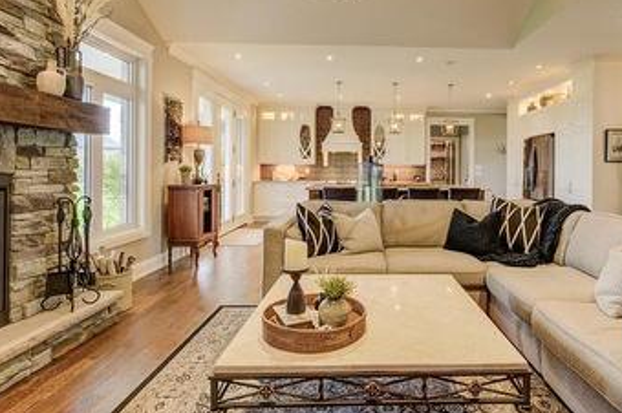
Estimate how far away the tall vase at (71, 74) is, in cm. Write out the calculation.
Edges: (67, 46), (76, 99)
Real size ~ 35.8 cm
Size in the image = sqrt((76 - 67)**2 + (99 - 46)**2) = 54 px
Focal length ~ 430 px
Distance = focal length * real size / size in the image = 430 * 35.8 / 54 = 285.1 cm
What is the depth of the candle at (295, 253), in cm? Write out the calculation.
Edges: (294, 239), (294, 271)
Real size ~ 13.9 cm
Size in the image = 271 - 239 = 32 px
Distance = focal length * real size / size in the image = 430 * 13.9 / 32 = 186.8 cm
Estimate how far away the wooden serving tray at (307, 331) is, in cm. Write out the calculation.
Edges: (262, 328), (366, 324)
Real size ~ 38.8 cm
Size in the image = sqrt((366 - 262)**2 + (328 - 324)**2) = 104 px
Distance = focal length * real size / size in the image = 430 * 38.8 / 104 = 160.4 cm
